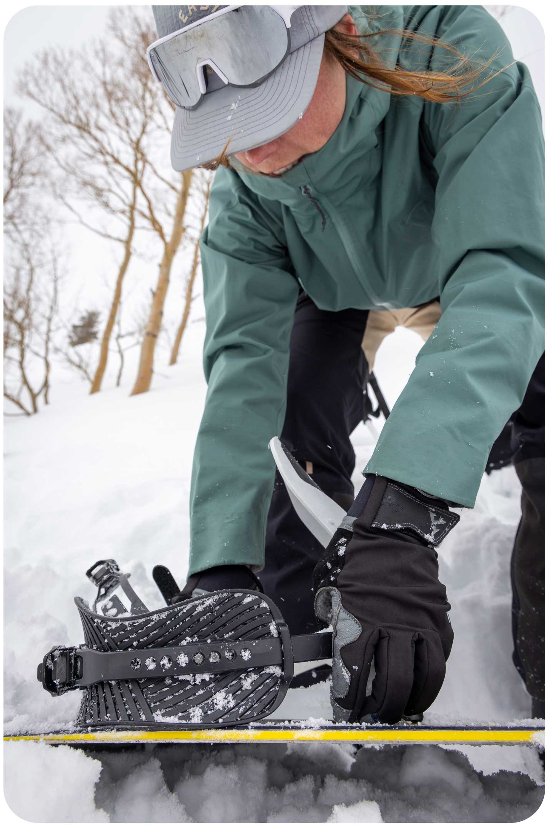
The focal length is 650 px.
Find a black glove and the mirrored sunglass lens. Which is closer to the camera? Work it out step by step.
Black glove: at (385, 603), depth ~ 56.4 cm
Mirrored sunglass lens: at (223, 47), depth ~ 64.8 cm
Comparison: 56.4 < 64.8
Answer: black glove
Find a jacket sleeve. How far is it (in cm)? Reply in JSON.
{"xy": [477, 268], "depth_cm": 63.9}
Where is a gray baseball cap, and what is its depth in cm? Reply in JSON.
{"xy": [248, 102], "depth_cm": 65.8}
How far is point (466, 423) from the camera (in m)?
0.577
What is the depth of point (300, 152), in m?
0.722
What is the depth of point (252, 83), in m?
0.654
